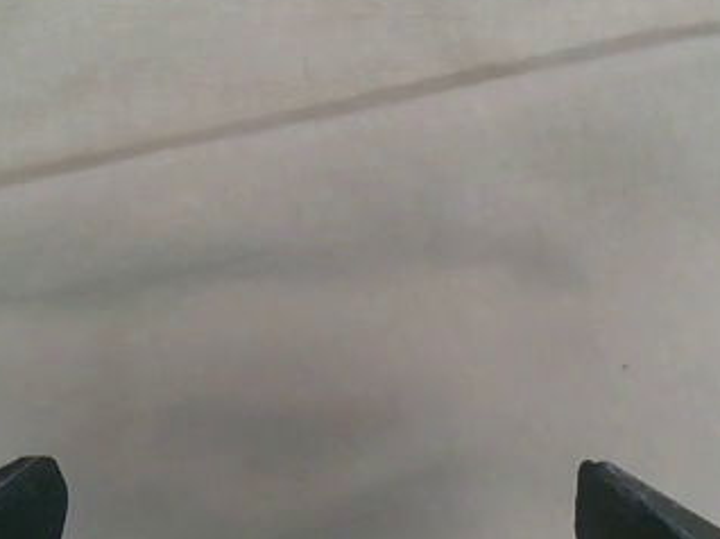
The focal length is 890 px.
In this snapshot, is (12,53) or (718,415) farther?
(718,415)

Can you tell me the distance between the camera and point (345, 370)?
0.652ft

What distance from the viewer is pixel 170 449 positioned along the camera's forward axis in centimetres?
19.1

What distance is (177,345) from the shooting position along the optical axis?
192 millimetres

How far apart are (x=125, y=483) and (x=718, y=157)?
0.16 metres

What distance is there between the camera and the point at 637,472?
211 mm

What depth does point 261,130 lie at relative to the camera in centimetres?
19.7

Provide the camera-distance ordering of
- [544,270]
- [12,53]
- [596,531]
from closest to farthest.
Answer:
[596,531], [12,53], [544,270]

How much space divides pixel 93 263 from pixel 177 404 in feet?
0.12

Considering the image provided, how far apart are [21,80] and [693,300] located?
16.2 cm

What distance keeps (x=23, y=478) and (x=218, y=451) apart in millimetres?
66

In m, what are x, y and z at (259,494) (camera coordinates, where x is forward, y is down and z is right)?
(0.194, 0.050, -0.022)

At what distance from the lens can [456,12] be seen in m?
0.21

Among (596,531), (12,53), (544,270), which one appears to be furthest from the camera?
(544,270)

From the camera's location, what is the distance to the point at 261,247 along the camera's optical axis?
0.645 ft

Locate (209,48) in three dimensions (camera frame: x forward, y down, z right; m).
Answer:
(0.196, -0.048, -0.033)

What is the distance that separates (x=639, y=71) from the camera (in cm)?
21.5

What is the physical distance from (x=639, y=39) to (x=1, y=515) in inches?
6.91

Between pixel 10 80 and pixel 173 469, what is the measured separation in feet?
0.29

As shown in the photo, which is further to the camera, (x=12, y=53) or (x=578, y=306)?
(x=578, y=306)

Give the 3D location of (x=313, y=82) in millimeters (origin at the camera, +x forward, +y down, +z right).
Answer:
(200, -41, -10)

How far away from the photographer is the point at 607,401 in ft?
0.69
